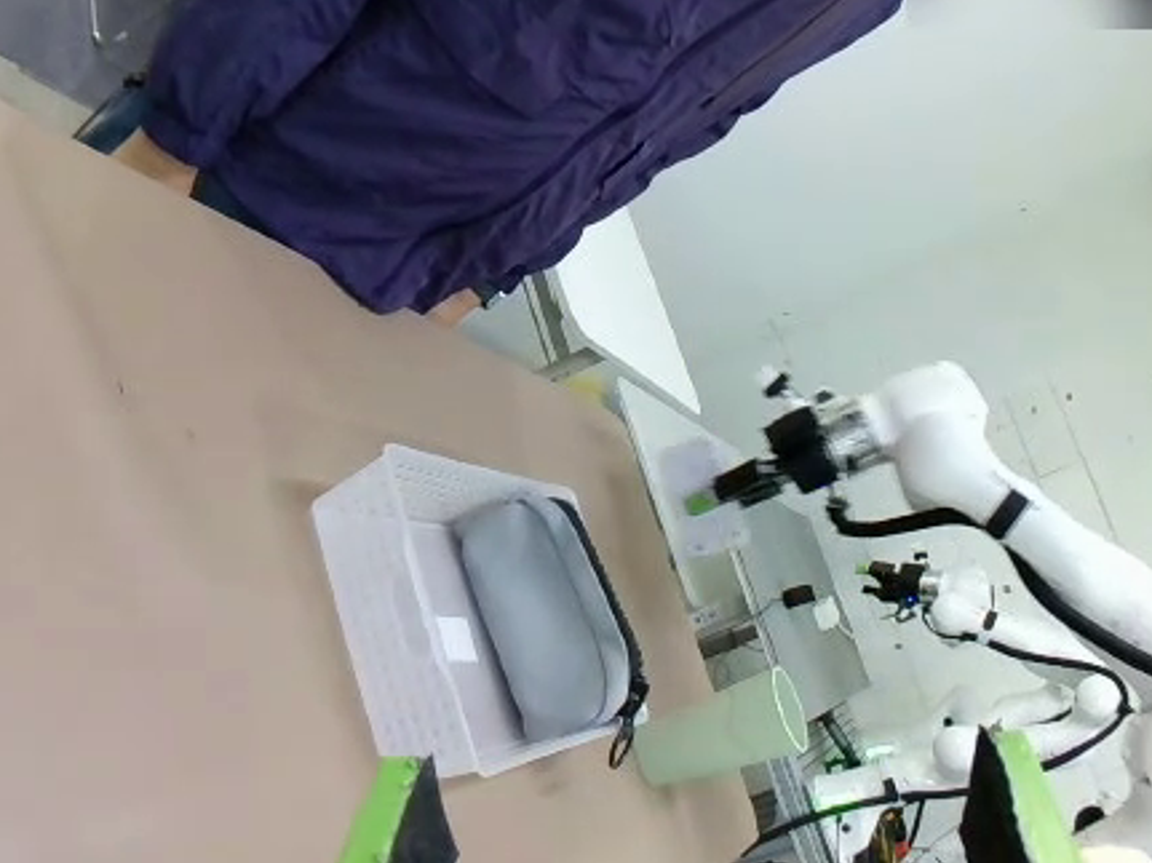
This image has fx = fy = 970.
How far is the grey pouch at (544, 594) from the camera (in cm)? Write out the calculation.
True span ≈ 17.8 cm
Edge pixels: (510, 504), (594, 726)
Span in the image = √((594 − 510)² + (726 − 504)²) = 237 px
Distance from the camera = focal length × true span ÷ span in the image = 970 × 17.8 ÷ 237 = 72.9 cm
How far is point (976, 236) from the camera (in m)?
3.431
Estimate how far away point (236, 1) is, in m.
0.507
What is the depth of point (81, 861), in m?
0.348
